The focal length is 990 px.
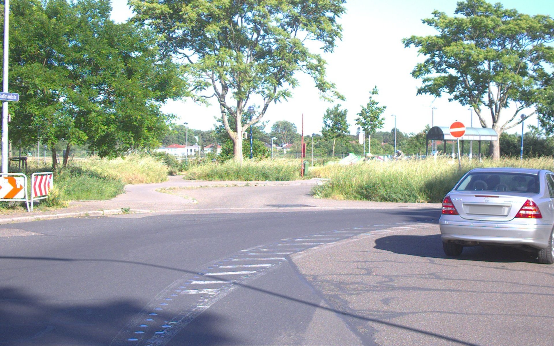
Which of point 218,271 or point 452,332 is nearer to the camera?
point 452,332

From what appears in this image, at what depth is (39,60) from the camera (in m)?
31.2

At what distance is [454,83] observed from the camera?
217 ft

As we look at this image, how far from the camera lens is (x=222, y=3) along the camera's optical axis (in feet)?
168

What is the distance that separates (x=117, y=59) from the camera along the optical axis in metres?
30.5

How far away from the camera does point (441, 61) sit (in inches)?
2729

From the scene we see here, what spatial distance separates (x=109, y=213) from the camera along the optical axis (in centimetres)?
2467

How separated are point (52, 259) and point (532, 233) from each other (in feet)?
22.2

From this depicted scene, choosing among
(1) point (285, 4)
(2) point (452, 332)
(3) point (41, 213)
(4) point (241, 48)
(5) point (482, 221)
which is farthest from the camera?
(4) point (241, 48)

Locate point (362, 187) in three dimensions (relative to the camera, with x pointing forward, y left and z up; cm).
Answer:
(3788, -334, -70)

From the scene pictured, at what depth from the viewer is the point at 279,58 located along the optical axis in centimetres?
5661

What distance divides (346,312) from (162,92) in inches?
885

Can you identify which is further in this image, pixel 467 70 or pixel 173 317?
pixel 467 70

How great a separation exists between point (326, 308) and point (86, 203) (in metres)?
17.3

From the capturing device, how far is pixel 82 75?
3522cm

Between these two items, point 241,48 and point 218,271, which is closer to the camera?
point 218,271

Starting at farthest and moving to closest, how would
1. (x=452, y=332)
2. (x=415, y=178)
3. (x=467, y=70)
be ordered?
1. (x=467, y=70)
2. (x=415, y=178)
3. (x=452, y=332)

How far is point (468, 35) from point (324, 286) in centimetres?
5709

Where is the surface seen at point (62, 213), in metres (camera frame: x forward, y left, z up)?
(23.74, 5.10, -1.04)

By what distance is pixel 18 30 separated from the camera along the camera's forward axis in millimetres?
29993

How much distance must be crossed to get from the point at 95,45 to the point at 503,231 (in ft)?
61.9

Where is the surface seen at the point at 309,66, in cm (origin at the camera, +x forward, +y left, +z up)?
(5301, -186, 549)

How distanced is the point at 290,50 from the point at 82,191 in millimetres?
23845
